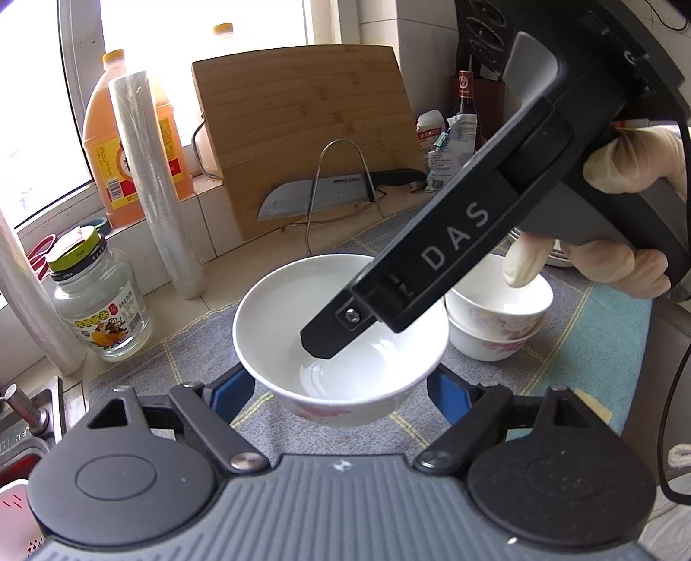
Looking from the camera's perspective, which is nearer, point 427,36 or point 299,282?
point 299,282

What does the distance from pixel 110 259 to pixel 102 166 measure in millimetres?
134

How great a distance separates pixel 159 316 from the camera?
0.382 meters

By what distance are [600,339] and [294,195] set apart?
1.419 feet

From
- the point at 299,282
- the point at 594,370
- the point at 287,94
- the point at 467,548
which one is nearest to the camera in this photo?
the point at 467,548

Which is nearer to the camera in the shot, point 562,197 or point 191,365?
point 562,197

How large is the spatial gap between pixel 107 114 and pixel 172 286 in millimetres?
270

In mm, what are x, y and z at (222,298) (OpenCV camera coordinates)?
(-156, 12, 400)

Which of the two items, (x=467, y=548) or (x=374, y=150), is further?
(x=374, y=150)

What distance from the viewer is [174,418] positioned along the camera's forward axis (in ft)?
0.287

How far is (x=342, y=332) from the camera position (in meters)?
0.115

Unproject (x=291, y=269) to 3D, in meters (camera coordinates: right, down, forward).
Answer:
(-0.030, -0.011, 0.185)

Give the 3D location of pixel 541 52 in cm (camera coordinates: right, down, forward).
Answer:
(7.2, -8.5, 7.4)

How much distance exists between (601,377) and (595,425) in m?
0.286

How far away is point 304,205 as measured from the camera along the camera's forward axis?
0.428 meters

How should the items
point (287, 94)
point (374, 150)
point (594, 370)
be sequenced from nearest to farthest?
point (594, 370) → point (287, 94) → point (374, 150)

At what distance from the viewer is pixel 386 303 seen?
0.086 metres

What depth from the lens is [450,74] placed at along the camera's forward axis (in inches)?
23.65

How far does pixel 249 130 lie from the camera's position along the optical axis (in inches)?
14.37

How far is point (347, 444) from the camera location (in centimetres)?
24.3

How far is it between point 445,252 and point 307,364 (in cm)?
11.7

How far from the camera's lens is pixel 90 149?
292 mm

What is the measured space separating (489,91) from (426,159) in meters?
0.236
